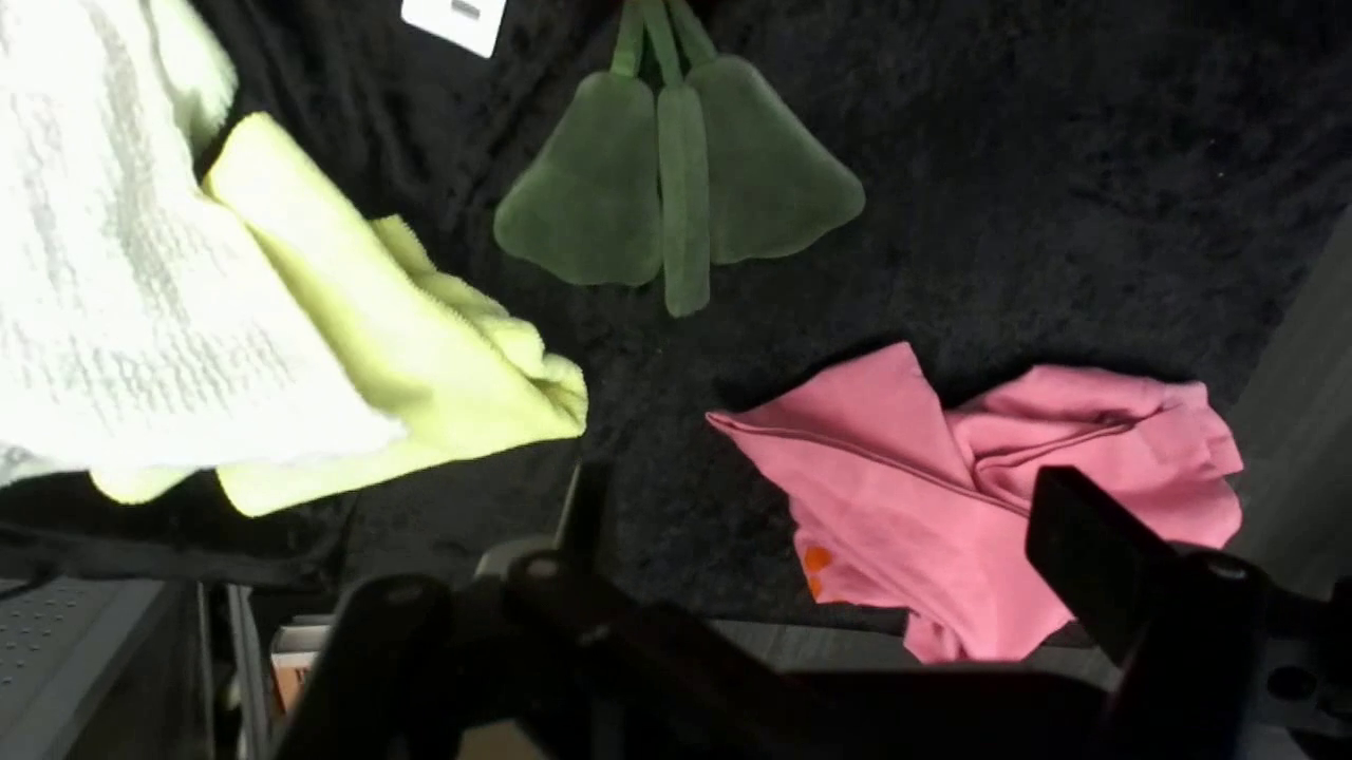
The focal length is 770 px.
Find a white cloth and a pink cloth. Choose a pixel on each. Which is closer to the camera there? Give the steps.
White cloth: pixel (171, 371), depth ≈ 23.7 cm
Pink cloth: pixel (903, 476), depth ≈ 33.5 cm
Depths: 23.7 < 33.5
Answer: white cloth
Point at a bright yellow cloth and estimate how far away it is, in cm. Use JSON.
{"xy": [448, 365], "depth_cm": 28.4}
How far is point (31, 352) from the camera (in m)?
0.22
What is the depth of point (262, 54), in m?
0.27
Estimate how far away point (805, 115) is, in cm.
29.8
